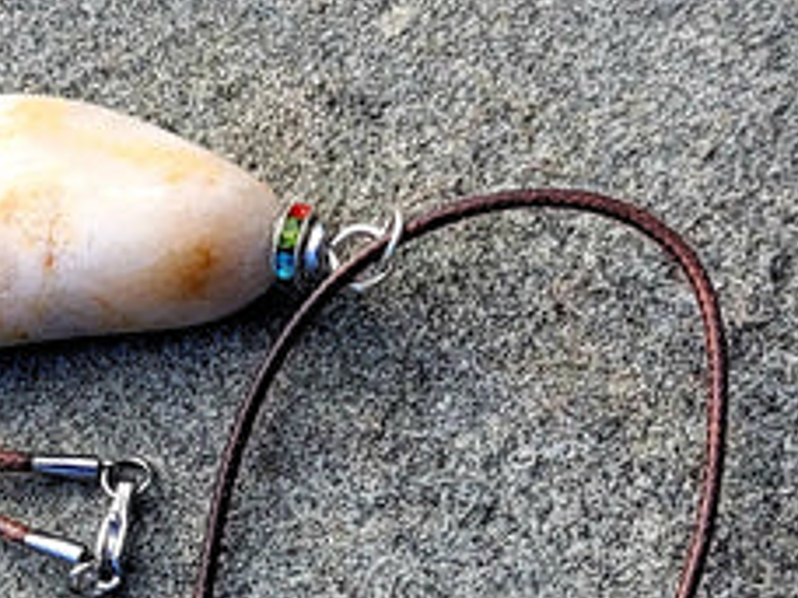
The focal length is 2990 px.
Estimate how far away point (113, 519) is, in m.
0.262
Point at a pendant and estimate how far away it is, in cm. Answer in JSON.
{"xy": [57, 229], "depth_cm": 25.9}
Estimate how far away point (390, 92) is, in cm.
27.7
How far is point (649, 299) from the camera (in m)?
0.266
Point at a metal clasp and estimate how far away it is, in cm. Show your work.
Position in the image: (113, 522)
Edges: (85, 592), (103, 463)
Span in pixels = sqrt((103 - 85)**2 + (592 - 463)**2) = 130 px
Actual span ~ 1.2 cm
Depth = focal length * actual span / span in pixels = 2990 * 1.2 / 130 = 27.6 cm
